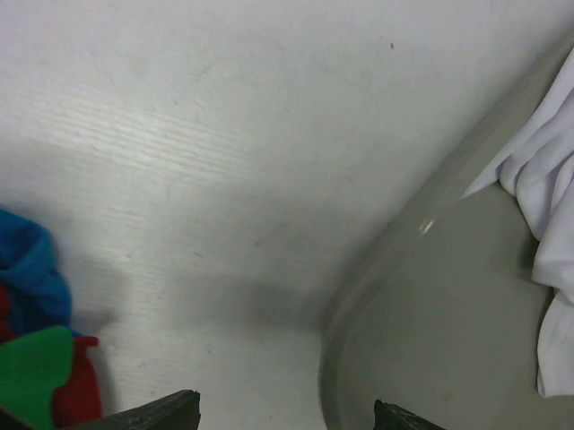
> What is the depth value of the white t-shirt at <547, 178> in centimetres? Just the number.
19.7
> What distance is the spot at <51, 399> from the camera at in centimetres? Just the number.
15.8
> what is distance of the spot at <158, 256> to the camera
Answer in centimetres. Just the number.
18.8
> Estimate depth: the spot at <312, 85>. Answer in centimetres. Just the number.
18.7
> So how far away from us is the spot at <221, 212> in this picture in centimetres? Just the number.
19.1
